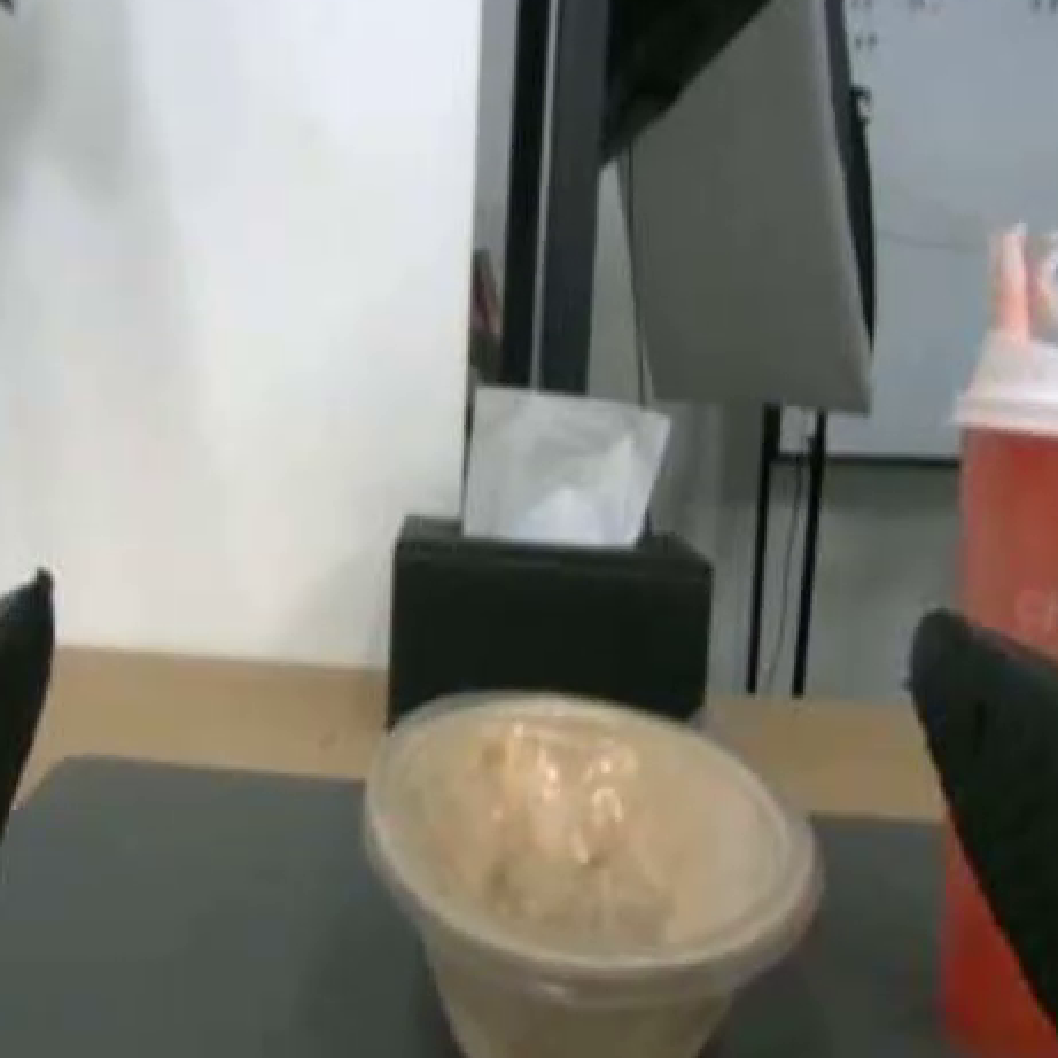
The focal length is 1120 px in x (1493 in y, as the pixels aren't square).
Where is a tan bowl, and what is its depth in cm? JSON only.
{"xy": [593, 898], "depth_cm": 42.2}
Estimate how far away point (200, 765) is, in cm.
63.6
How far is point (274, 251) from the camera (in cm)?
82.2
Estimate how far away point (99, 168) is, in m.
0.82
